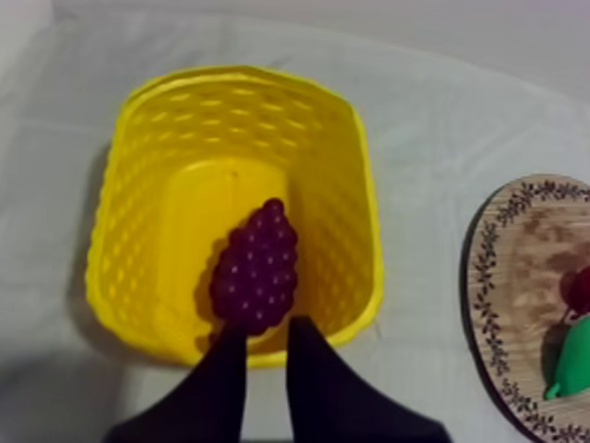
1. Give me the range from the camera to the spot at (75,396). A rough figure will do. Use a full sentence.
The distance from the camera to the spot at (75,396) is 12 inches.
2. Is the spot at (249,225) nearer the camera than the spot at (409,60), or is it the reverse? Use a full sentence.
Comparing how far the spot at (249,225) and the spot at (409,60) are from the camera, the nearer is the spot at (249,225).
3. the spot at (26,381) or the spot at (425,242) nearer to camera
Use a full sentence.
Of the spot at (26,381) and the spot at (425,242), the shallower in depth is the spot at (26,381).
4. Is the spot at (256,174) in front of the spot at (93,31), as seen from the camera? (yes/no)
Yes
